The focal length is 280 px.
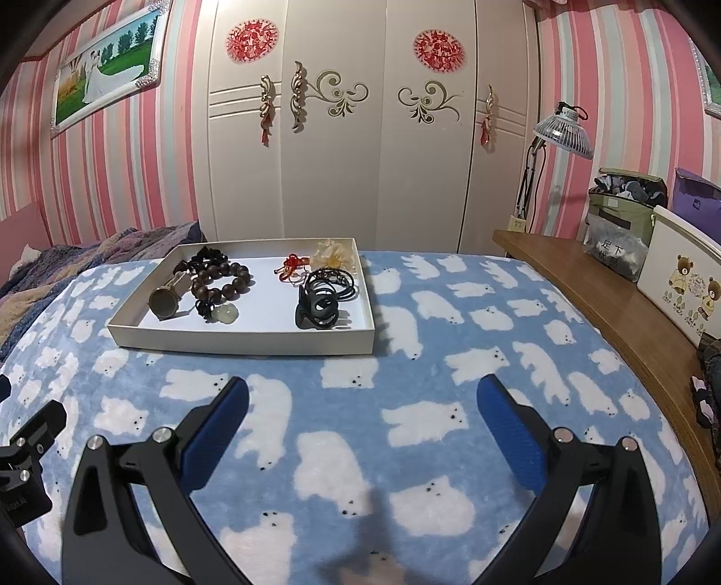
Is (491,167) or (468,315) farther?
(491,167)

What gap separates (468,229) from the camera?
1211 mm

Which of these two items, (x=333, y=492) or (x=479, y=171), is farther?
(x=479, y=171)

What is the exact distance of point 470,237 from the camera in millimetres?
1231

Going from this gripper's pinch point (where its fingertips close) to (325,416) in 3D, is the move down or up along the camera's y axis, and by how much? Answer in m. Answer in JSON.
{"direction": "down", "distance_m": 0.066}

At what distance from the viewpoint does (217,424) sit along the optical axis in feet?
0.256

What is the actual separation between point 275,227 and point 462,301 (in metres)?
0.956

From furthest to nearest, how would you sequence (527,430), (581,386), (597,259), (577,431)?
(597,259) → (581,386) → (577,431) → (527,430)

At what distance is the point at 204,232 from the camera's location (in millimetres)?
1081

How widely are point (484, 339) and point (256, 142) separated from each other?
1056 millimetres

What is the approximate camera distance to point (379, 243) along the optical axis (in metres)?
1.220

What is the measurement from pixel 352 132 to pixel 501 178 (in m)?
0.709

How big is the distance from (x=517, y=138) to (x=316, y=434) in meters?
1.405

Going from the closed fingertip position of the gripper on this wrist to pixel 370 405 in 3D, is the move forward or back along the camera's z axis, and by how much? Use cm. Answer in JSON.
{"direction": "forward", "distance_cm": 10.3}

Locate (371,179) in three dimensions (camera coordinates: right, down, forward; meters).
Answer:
(0.041, -0.476, 1.069)

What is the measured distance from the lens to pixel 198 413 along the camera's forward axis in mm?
77

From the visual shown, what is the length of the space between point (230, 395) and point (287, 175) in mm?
1084

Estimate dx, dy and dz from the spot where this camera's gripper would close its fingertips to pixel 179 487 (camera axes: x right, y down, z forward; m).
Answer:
(-0.045, 0.010, -0.085)

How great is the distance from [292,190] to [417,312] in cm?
90.1

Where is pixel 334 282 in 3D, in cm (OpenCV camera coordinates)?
(-3.8, -1.8, 39.6)

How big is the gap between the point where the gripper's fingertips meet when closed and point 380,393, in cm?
12.7

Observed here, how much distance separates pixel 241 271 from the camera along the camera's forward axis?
38.4 cm

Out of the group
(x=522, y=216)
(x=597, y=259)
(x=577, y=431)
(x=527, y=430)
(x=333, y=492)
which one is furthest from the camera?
(x=522, y=216)

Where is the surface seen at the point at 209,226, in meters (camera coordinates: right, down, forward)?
(-0.669, -0.306, 1.069)

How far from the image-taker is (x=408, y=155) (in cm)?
102.4

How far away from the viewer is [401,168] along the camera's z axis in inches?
41.48
